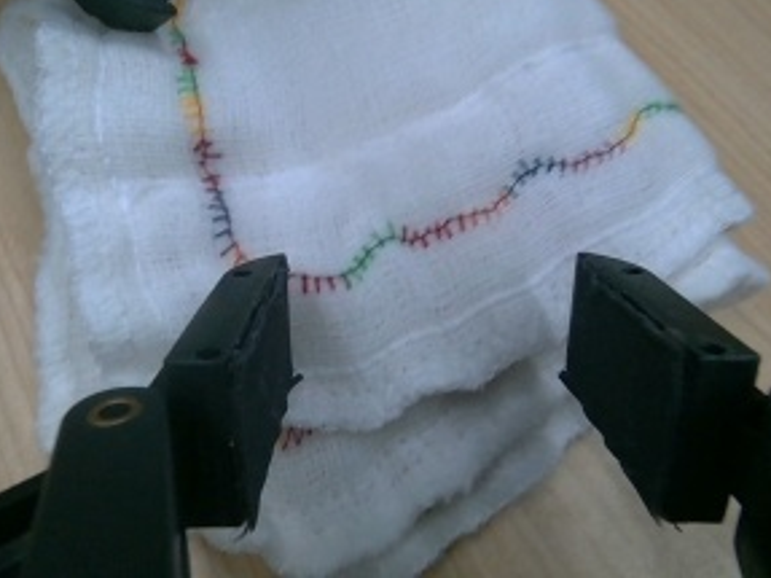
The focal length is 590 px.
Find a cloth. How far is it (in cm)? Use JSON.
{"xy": [390, 114], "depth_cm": 12.2}
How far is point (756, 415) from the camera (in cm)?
6.4
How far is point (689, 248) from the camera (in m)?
0.116
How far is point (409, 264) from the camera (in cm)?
11.2
